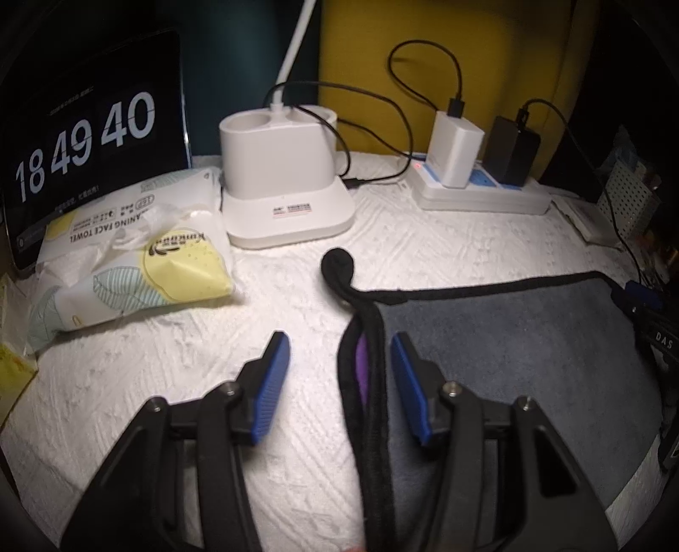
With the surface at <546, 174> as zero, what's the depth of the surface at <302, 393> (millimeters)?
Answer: -168 millimeters
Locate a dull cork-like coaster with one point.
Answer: I don't see any dull cork-like coaster in this image.
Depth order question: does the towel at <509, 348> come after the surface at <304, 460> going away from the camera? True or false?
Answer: true
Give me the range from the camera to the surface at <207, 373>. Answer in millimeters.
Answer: 112 millimeters
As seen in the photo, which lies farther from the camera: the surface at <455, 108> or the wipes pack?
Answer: the surface at <455, 108>
